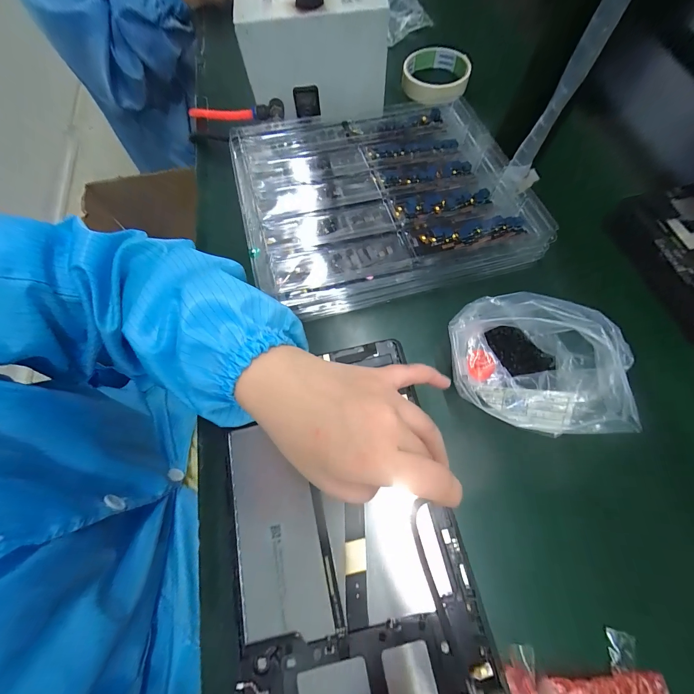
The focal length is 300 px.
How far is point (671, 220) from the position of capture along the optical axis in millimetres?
298

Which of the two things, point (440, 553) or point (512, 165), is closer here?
point (440, 553)

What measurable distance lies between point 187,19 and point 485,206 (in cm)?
62.8

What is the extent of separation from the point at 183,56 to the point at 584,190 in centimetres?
74.0

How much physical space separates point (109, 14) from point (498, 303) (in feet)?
2.45

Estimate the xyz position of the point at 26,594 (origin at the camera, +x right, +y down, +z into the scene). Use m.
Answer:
(-0.197, 0.152, 0.184)

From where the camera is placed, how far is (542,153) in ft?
1.09

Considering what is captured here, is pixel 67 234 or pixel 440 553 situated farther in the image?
pixel 67 234

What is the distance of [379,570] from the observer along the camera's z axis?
212 mm

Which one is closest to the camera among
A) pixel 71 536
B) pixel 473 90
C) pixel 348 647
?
pixel 348 647

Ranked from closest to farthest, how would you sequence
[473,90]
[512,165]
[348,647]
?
[348,647] < [512,165] < [473,90]

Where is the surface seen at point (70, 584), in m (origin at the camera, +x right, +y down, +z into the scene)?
(-0.196, 0.168, 0.213)

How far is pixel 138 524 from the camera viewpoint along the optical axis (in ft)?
0.95

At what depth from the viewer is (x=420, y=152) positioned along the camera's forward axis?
0.33 meters

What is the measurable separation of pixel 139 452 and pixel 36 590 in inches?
5.28

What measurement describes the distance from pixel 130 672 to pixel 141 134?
3.085 ft

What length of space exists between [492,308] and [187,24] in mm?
713

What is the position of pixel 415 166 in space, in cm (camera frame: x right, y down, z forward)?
(7.4, -19.5, 32.4)

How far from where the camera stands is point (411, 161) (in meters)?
0.33

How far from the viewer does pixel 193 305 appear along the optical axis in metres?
0.18

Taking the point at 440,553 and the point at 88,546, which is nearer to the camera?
the point at 440,553

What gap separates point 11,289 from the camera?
0.619 feet

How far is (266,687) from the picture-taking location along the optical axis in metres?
0.18
